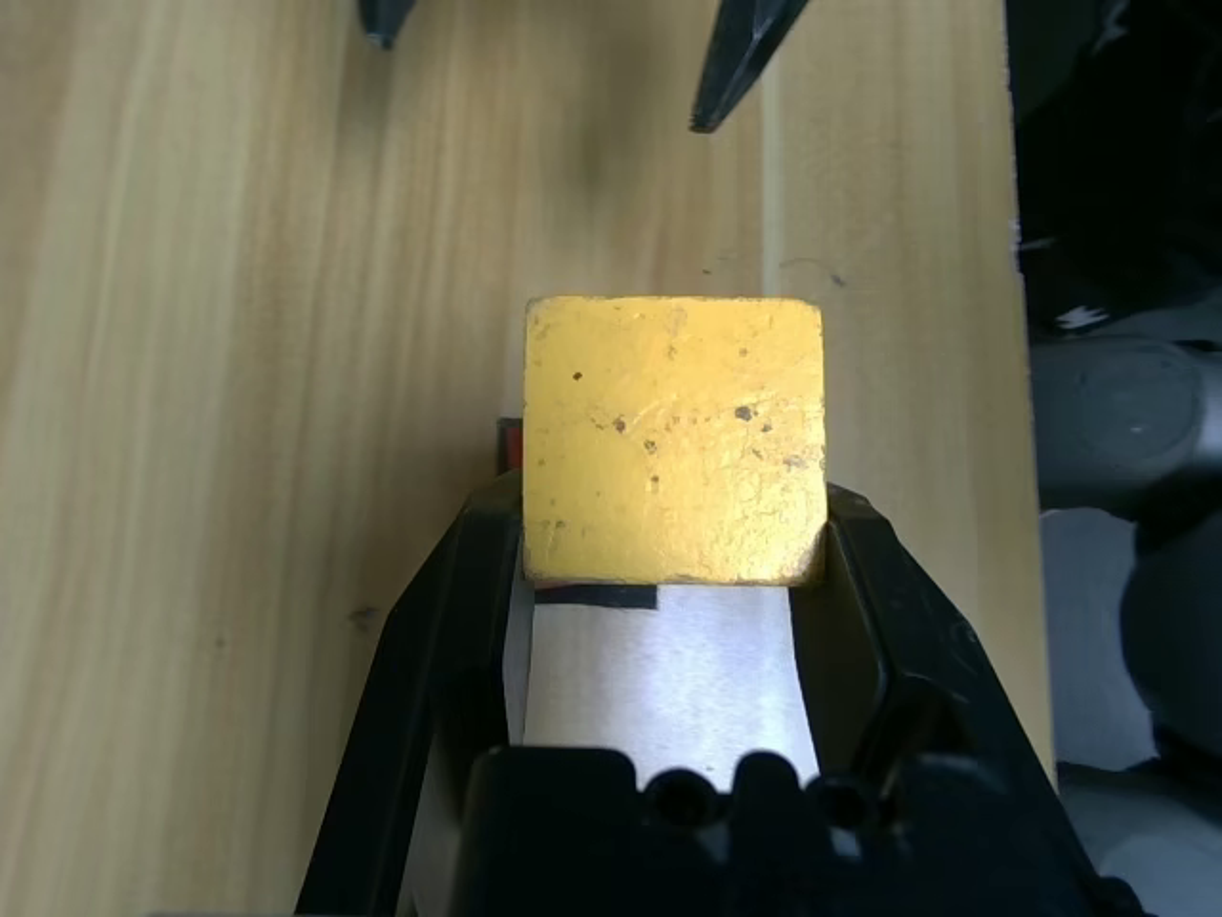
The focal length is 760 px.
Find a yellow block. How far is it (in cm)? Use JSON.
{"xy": [674, 442], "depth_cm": 10.3}
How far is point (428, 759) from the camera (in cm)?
7.0
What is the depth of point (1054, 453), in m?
0.406
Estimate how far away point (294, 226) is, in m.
0.232
